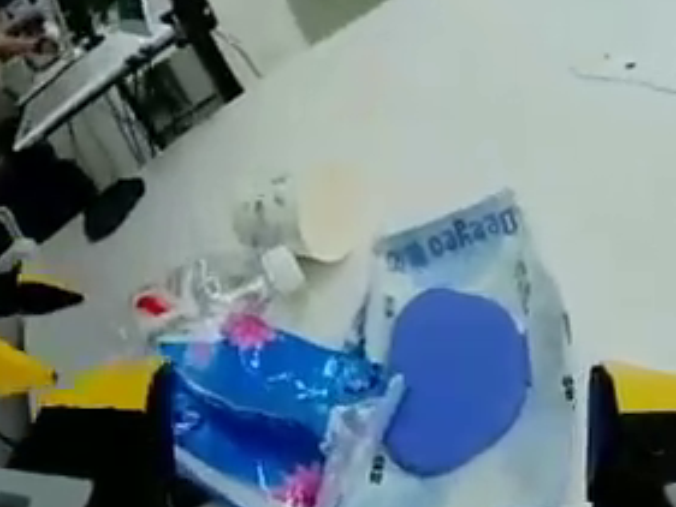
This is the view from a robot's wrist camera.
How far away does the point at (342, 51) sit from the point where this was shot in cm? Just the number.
68.0
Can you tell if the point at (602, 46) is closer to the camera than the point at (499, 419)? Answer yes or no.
No.
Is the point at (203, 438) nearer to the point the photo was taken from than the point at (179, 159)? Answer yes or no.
Yes.
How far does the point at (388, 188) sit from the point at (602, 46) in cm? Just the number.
26.0
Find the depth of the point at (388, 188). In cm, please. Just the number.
40.6
